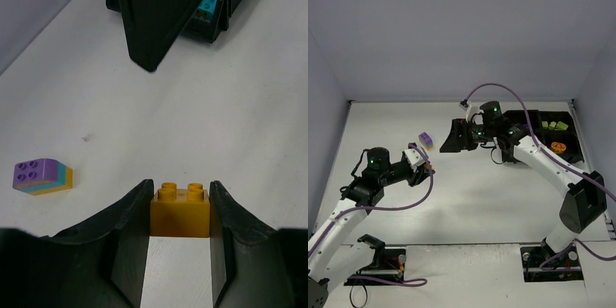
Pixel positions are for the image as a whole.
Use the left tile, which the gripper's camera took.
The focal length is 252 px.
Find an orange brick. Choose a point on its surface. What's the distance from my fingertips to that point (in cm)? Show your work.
Where the fingertips would meet: at (178, 186), depth ≈ 14.9 cm
Orange brick: at (180, 210), depth ≈ 12.7 cm
Forward = object depth − fingertip depth = 12.7 − 14.9 = -2.2 cm
Right of the fingertips ≈ 0.1 cm
Down from the fingertips ≈ 0.9 cm
Total distance = √(forward² + right² + down²) = √((-2.2)² + 0.1² + 0.9²) = 2.4 cm
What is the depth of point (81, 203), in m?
0.375
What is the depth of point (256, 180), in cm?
35.4
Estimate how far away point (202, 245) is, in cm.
33.2
